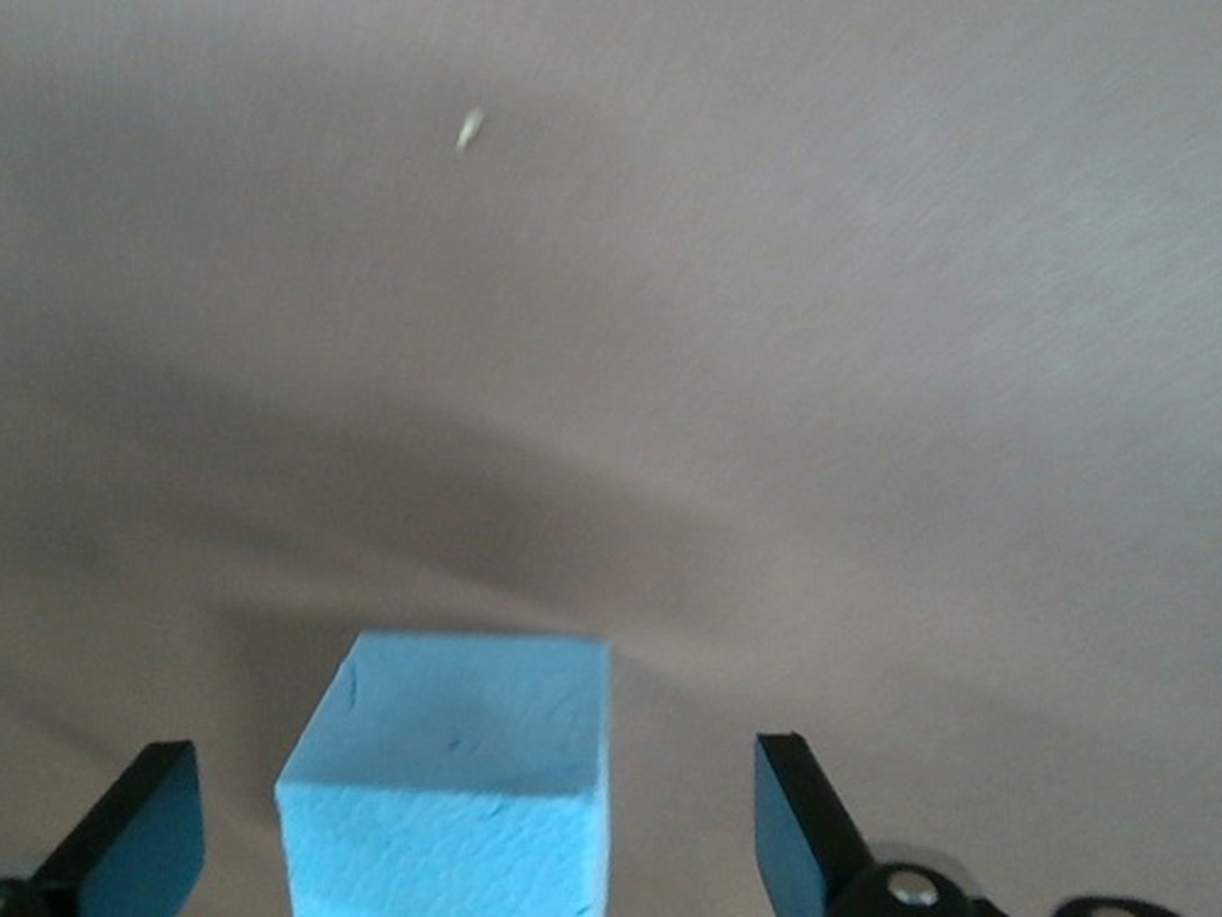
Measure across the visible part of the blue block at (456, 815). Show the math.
Physical size ≈ 5.9 cm
Endpoints: (279, 815), (609, 815)
Size in the image = 609 - 279 = 330 px
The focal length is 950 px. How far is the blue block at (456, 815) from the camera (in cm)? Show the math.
Depth = focal length · physical size / size in the image = 950 · 5.9 / 330 = 17.0 cm
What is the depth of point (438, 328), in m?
0.205
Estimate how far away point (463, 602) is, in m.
0.220
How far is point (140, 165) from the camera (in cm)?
20.2
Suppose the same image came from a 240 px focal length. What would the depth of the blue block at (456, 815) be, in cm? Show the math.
Depth = focal length · physical size / size in the image = 240 · 5.9 / 330 = 4.3 cm
